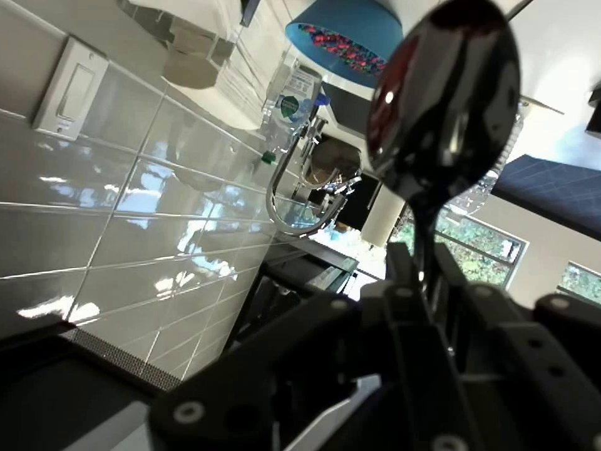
Of the surface at column 197, row 190 and the surface at column 254, row 205, the one farther from the camera is the surface at column 254, row 205.
Of the surface at column 37, row 200 and the surface at column 25, row 77, the more distant from the viewpoint is the surface at column 37, row 200.
From the viewpoint of this photo, the surface at column 565, row 245 is 526.7 cm away.
Along the camera's viewing axis, the surface at column 4, row 82 is 49.1 cm out.
Looking through the camera, the surface at column 182, row 47 is about 62.8 cm away.
